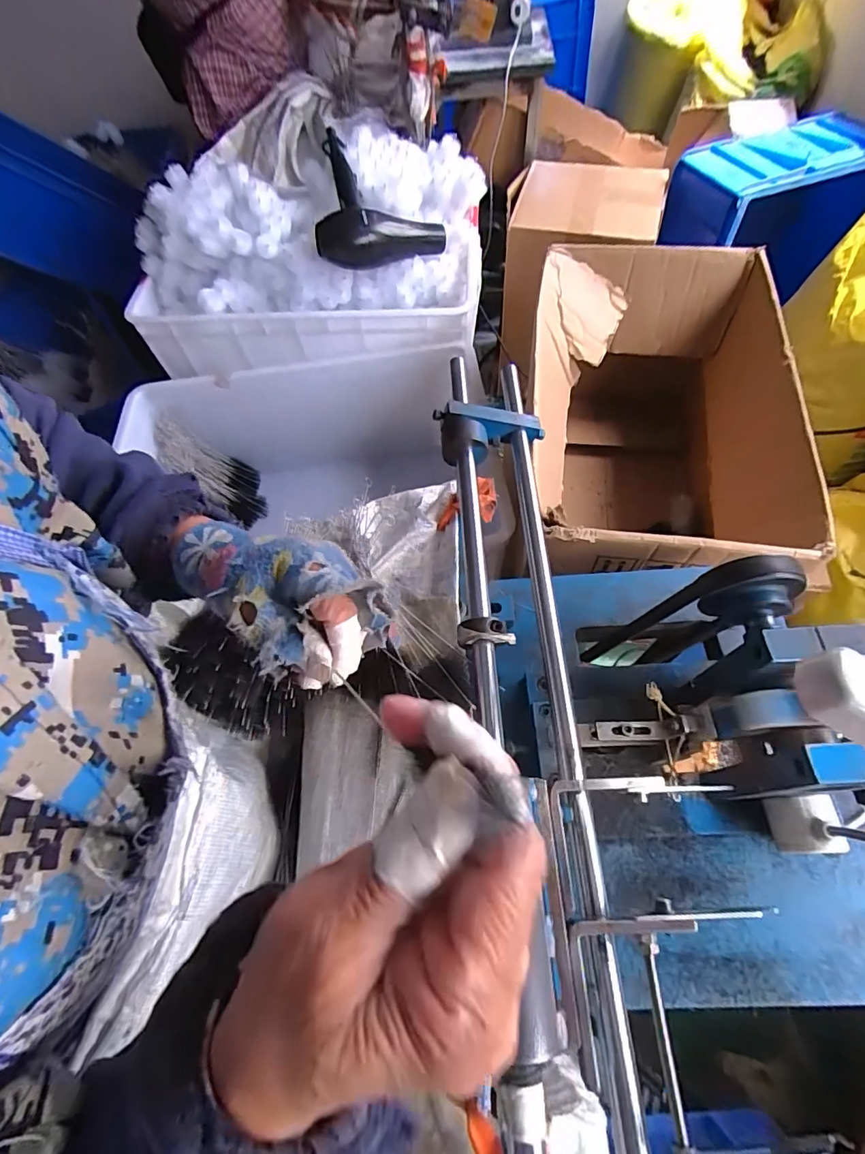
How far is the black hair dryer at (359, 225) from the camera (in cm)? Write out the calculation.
Edge pixels: (324, 142), (444, 249)
Real size: about 28.5 cm
Size in pixels = sqrt((444 - 324)^2 + (249 - 142)^2) = 161 px
Focal length: about 490 px
Depth = focal length * real size / size in pixels = 490 * 28.5 / 161 = 86.7 cm
